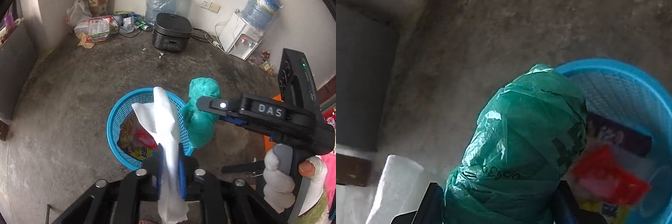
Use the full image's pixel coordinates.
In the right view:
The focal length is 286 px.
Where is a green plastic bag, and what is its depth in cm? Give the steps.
Location: (519, 178)
Opposite edges: (461, 159), (553, 192)
Apparent span = sqrt((553 - 461)^2 + (192 - 159)^2) = 98 px
Actual span: about 3.8 cm
Distance from the camera = focal length * actual span / apparent span = 286 * 3.8 / 98 = 11.1 cm
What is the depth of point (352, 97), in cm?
101.3
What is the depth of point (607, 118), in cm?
42.8
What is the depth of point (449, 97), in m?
0.825
